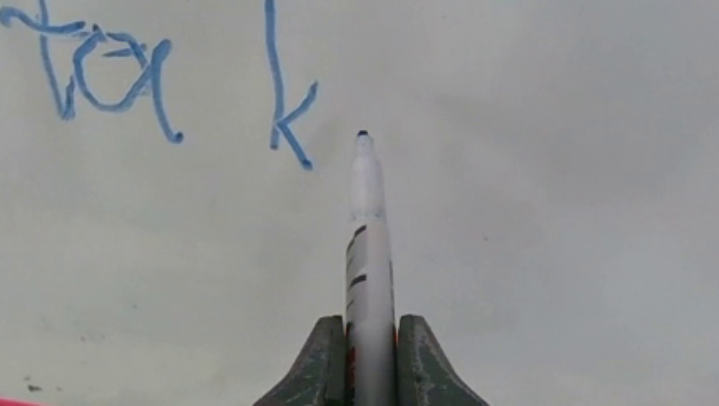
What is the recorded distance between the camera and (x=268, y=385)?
31.4 centimetres

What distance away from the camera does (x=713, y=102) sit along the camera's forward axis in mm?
198

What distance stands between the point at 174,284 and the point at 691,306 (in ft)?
0.63

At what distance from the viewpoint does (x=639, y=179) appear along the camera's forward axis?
0.716 ft

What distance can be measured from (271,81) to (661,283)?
14.9cm

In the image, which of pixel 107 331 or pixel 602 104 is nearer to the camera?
pixel 602 104

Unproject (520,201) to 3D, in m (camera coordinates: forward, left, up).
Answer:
(0.230, -0.052, 0.000)

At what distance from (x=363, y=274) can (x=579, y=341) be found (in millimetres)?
154

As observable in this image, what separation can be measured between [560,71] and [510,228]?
0.197 ft

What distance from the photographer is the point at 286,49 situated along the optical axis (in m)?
0.20

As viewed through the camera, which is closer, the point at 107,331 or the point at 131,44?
the point at 131,44

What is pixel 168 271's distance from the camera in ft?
0.90

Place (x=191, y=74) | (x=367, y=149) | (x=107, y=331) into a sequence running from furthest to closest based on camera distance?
(x=107, y=331) → (x=191, y=74) → (x=367, y=149)

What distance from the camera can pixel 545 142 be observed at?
21.4 cm

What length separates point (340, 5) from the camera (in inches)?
7.65

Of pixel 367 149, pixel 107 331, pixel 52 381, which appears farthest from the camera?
pixel 52 381

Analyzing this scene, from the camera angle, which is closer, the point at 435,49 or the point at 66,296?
the point at 435,49

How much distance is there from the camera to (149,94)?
22.1 centimetres

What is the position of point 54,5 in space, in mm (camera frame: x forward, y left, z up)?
(206, 84, 54)

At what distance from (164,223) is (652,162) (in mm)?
163

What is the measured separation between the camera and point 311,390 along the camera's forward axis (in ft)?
0.31

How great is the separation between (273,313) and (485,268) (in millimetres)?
86

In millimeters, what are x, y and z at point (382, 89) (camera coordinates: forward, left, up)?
(210, -7, 33)
